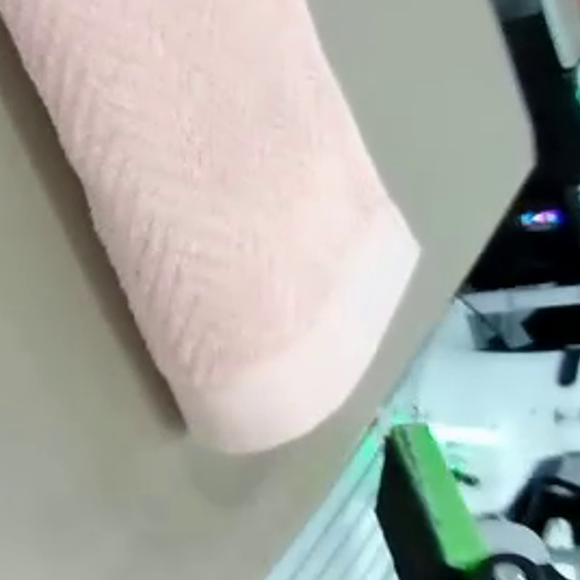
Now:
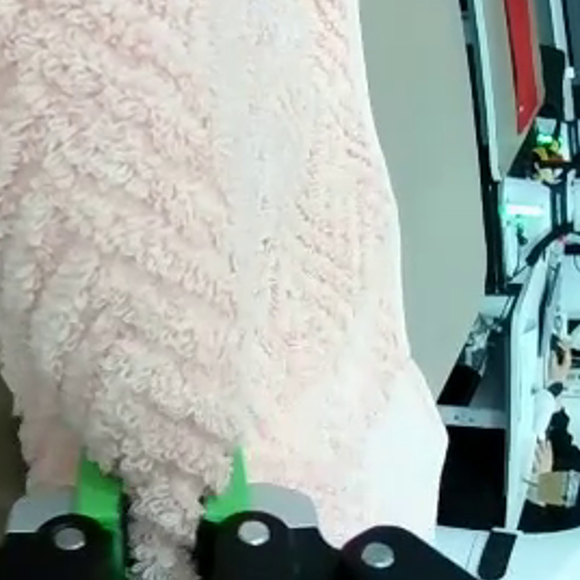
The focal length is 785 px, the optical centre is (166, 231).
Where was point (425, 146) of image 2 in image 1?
[438, 47]
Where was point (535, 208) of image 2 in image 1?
out of view
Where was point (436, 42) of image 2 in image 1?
out of view
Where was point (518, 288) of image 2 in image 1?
out of view
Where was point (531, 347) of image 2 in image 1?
out of view
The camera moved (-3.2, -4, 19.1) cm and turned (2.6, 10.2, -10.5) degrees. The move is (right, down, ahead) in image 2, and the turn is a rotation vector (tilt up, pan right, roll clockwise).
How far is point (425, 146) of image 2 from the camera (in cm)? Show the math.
Same point in image 1: (438, 47)
Lens distortion: too large to triangulate
Depth by eye ≈ 52.6 cm
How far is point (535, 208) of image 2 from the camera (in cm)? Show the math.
Same point in image 1: out of view, so can't triangulate
Depth by eye ≈ 151.3 cm
